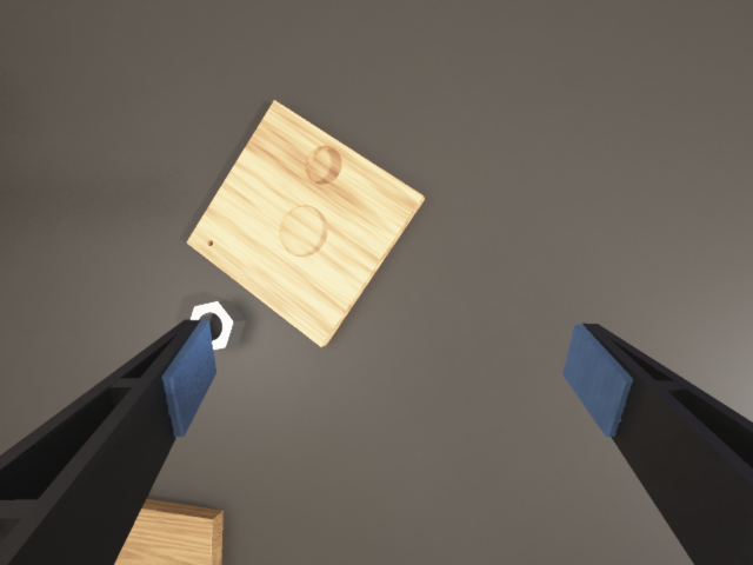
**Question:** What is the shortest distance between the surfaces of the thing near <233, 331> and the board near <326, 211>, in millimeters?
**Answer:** about 21mm

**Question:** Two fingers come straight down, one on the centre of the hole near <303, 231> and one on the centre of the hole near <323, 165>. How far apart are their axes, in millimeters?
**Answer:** about 56mm

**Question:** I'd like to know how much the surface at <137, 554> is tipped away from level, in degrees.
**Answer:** about 0°

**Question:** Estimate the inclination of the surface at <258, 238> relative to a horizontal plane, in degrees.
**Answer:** about 0°

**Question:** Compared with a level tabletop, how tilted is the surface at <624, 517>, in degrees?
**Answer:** about 0°

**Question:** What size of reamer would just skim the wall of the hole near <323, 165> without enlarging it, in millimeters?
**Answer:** about 32mm

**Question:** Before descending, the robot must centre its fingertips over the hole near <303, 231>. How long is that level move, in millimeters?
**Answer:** about 136mm

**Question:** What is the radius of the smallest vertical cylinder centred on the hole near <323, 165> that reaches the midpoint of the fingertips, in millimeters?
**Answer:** about 157mm

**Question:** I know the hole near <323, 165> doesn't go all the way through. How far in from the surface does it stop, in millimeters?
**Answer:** about 11mm

